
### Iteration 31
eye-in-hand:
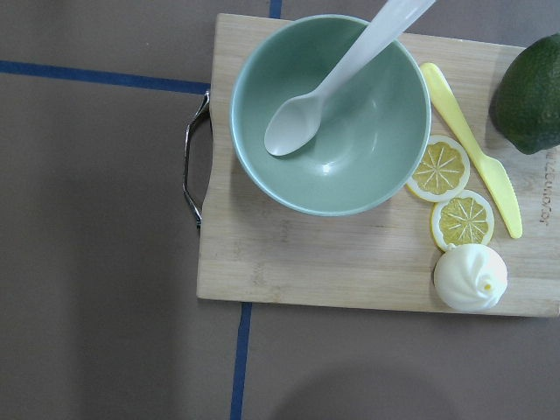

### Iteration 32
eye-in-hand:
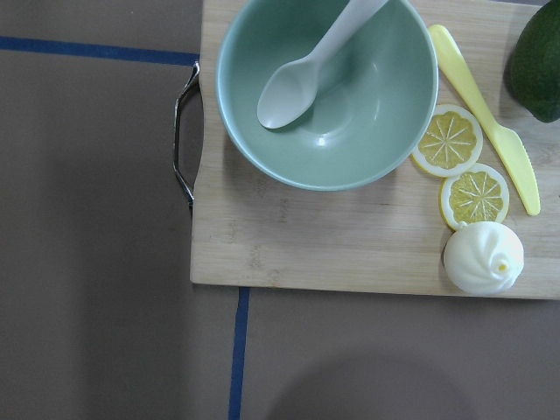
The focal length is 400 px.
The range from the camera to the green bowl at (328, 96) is 30.3 centimeters.
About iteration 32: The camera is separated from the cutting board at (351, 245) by 33.1 centimeters.
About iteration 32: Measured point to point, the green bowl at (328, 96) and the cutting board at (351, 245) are 11.9 centimeters apart.
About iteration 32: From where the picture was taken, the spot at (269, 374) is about 34.1 centimeters away.
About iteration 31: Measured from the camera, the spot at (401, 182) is 28.0 centimeters away.
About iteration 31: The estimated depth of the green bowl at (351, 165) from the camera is 32.2 centimeters.
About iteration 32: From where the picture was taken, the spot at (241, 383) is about 34.0 centimeters away.
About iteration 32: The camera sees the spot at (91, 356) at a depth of 33.2 centimeters.
